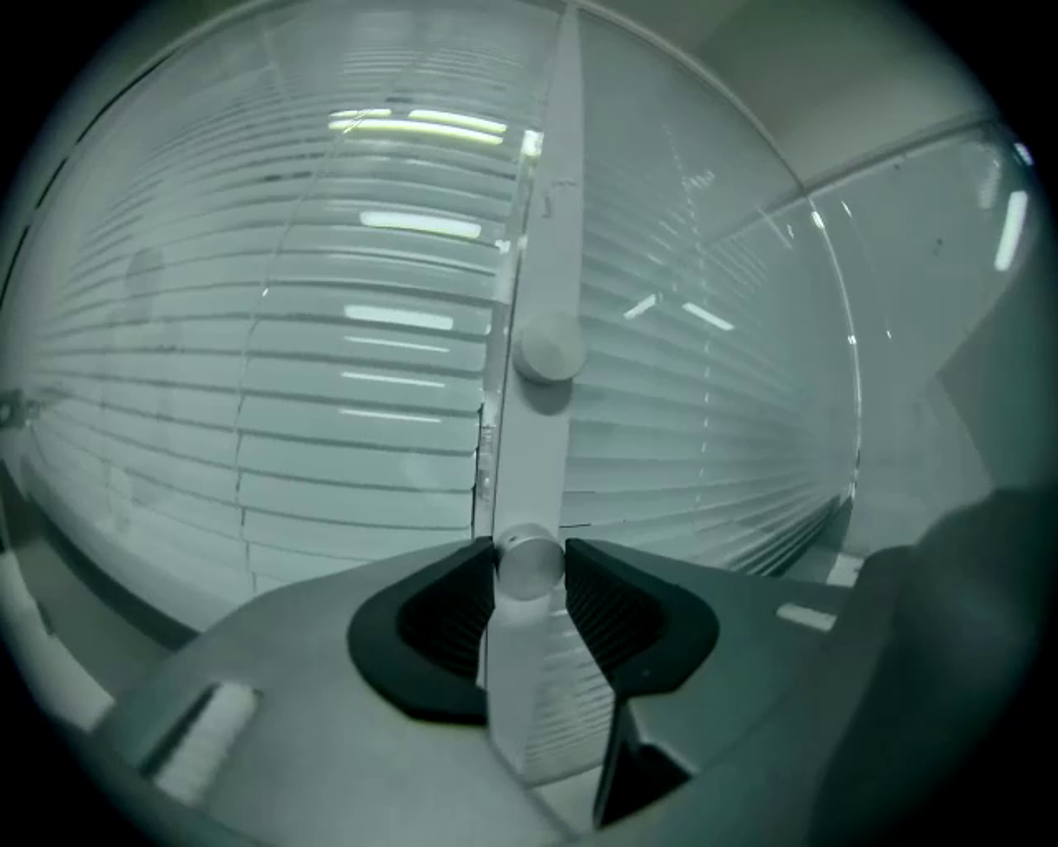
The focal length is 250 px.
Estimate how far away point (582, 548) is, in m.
0.090
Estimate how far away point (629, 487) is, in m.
0.163
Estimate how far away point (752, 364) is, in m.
0.220
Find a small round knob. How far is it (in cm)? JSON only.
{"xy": [549, 344], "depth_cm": 10.1}
